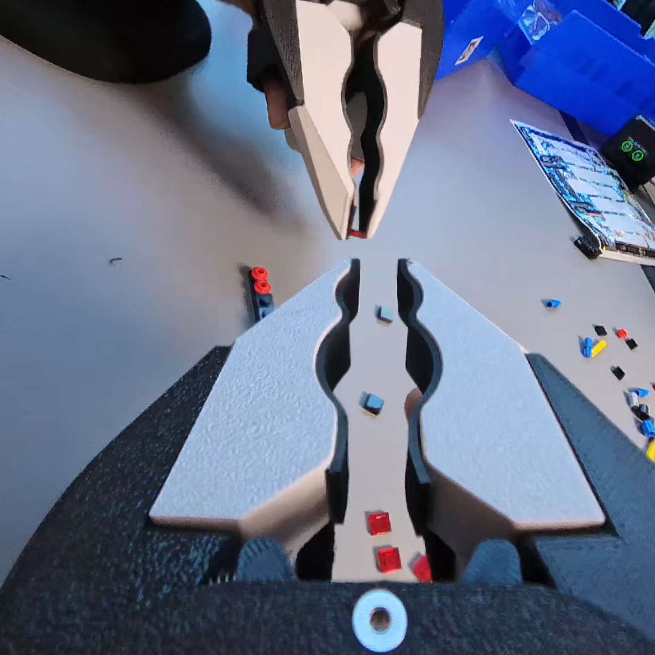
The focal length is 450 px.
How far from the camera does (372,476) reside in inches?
7.92

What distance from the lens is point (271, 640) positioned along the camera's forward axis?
5.1 centimetres

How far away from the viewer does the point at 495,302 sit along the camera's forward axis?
0.978ft

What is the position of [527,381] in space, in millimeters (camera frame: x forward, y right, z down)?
(83, 39, 10)

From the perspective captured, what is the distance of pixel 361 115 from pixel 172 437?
0.205 metres

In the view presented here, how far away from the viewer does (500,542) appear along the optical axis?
0.195ft

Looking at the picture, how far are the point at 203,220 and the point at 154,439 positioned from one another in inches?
7.05

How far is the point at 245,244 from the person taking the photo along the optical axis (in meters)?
0.242

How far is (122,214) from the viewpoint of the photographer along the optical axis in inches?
8.83

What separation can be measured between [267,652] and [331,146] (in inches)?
7.47

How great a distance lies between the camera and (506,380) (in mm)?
84

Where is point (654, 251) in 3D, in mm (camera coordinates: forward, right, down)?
(436, 350, -81)

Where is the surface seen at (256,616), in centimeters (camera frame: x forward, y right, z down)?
(5.3, -0.7, 3.2)

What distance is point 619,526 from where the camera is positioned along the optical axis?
60mm

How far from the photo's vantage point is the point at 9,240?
0.198 metres
